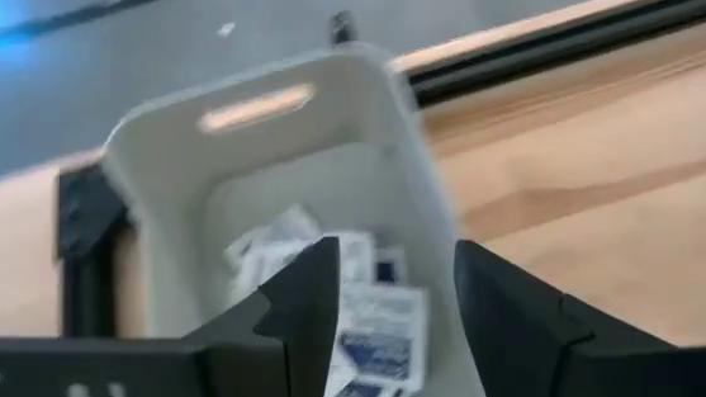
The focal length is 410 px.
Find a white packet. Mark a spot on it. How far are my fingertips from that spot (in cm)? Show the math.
Where the fingertips would meet: at (404, 263), depth: about 11.0 cm
White packet: at (382, 310), depth: about 22.1 cm
Forward = object depth - fingertip depth = 22.1 - 11.0 = 11.1 cm
Right of the fingertips: about -0.2 cm
Down from the fingertips: about 4.5 cm
Total distance = sqrt(forward^2 + right^2 + down^2) = sqrt(11.1^2 + (-0.2)^2 + 4.5^2) = 12.0 cm
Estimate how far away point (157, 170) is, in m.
0.21
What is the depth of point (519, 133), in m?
0.26
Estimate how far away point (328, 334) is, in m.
0.09
